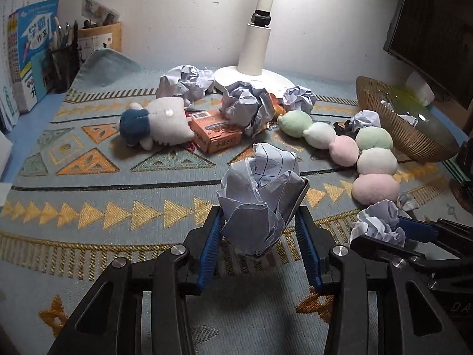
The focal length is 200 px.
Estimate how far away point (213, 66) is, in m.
0.408
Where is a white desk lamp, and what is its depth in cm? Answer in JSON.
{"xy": [250, 70], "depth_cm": 36.7}
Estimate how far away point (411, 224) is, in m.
0.139
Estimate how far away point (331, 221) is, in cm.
17.6
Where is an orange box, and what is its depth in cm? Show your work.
Position in the image: (214, 132)
Edges: (195, 134), (235, 125)
Span in pixels = √((235 - 195)² + (134 - 125)²) = 41 px
Actual span ≈ 4.5 cm
Depth = focal length × actual span / span in pixels = 200 × 4.5 / 41 = 22.0 cm
